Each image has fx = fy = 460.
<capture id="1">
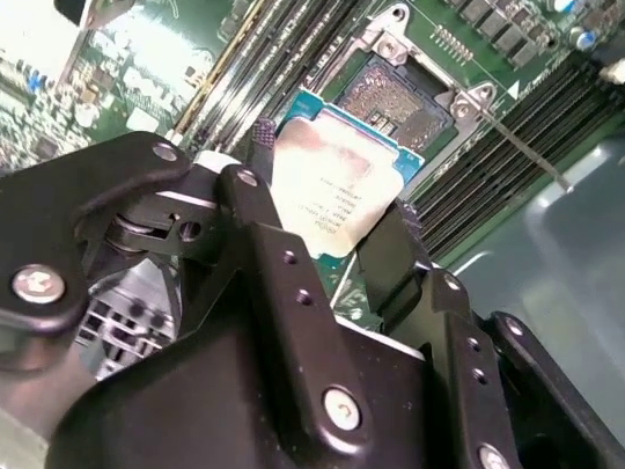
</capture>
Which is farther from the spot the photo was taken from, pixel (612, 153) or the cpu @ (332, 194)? Pixel (612, 153).
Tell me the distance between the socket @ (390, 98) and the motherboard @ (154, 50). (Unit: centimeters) Estimated: 11.2 cm.
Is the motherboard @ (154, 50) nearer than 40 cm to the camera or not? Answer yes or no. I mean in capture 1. Yes.
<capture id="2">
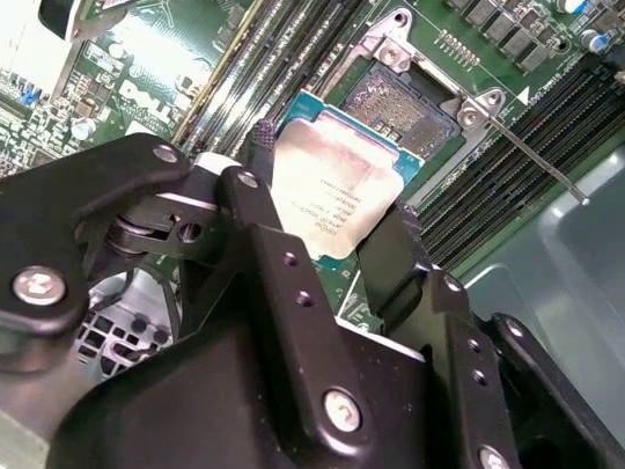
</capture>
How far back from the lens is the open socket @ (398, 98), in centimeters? The camera is 20.5 cm from the open socket @ (398, 98).
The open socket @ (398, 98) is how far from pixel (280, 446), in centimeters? About 17.4 cm.
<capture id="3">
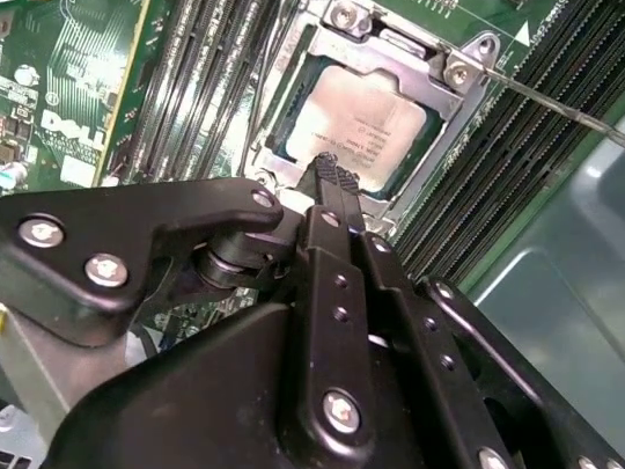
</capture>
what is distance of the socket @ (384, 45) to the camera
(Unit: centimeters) It's roughly 15.6 cm from the lens.
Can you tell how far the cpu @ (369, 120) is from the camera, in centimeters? The camera is 17.0 cm from the cpu @ (369, 120).
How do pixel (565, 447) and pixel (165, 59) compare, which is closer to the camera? That would be pixel (565, 447).
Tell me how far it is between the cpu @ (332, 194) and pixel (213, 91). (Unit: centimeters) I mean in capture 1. Roughly 10.4 cm.
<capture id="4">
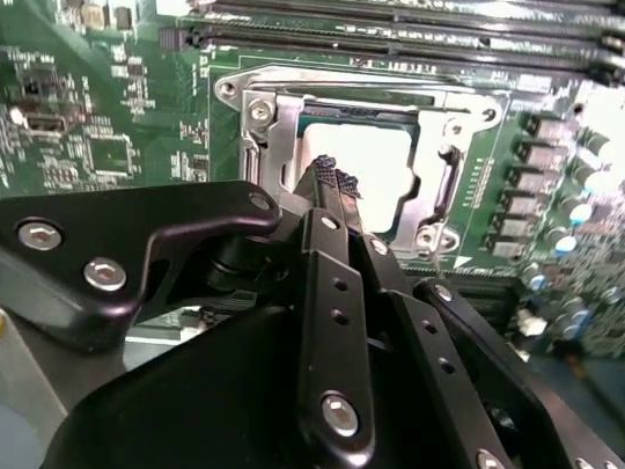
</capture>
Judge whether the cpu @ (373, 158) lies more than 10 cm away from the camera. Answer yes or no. Yes.
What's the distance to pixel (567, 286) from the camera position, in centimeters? It's roughly 21.3 cm from the lens.
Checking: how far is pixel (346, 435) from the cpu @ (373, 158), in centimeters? I get 12.0 cm.
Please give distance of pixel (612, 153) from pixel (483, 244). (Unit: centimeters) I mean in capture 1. ~7.6 cm
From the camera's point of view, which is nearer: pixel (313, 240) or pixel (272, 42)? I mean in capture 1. Pixel (313, 240) is closest.
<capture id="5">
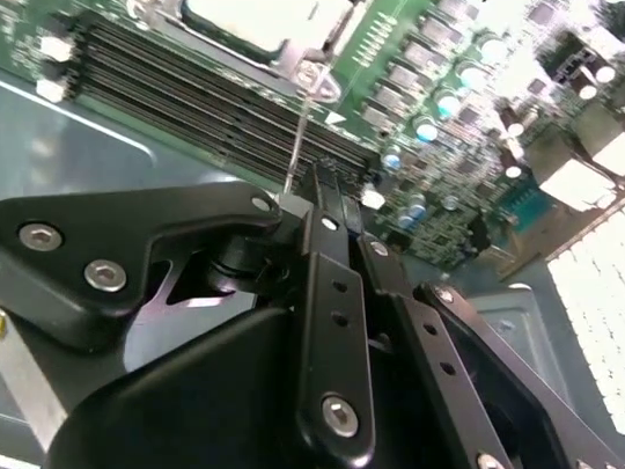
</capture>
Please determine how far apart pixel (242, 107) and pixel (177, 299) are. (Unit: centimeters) Close to 12.5 cm.
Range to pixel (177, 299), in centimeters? It's 10.1 cm away.
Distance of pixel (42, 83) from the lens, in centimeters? 18.3 cm.
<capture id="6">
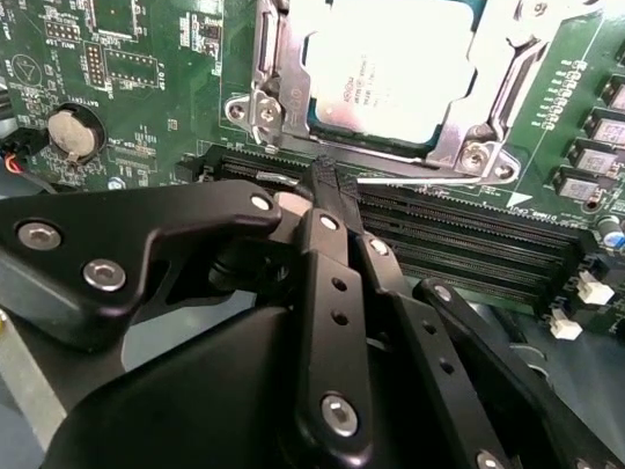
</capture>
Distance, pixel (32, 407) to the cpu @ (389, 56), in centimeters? approx 12.0 cm
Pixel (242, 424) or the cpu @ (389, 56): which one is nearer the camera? Pixel (242, 424) is closest.
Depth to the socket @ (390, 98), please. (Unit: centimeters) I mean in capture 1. Close to 21.5 cm.
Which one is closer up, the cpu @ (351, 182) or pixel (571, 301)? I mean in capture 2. The nearer one is the cpu @ (351, 182).
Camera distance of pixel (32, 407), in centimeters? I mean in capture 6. About 6.4 cm from the camera.
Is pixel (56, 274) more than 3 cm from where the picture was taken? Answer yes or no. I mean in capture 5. Yes.
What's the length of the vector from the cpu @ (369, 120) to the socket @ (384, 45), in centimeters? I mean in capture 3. I'd say 2.7 cm.
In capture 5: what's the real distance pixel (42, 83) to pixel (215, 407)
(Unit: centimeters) Roughly 17.8 cm.
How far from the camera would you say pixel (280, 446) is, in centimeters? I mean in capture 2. The camera is 6.1 cm from pixel (280, 446).
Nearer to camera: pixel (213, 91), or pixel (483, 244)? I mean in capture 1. Pixel (213, 91).
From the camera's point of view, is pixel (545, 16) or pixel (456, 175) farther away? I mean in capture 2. Pixel (456, 175) is the more distant one.
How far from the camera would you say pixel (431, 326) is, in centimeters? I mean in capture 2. Roughly 10.2 cm from the viewpoint.
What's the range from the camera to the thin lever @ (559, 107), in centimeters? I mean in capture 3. About 17.3 cm.
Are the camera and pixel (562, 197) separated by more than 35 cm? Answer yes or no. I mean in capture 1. No.
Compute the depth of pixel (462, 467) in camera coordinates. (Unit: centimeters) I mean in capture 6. Looks like 6.5 cm.
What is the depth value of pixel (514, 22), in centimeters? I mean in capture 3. About 15.9 cm.
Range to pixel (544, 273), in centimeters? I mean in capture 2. Estimated at 22.0 cm.
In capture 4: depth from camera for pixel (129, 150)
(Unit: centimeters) Somewhere near 17.1 cm.
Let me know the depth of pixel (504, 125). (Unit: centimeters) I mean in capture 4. Estimated at 17.0 cm.
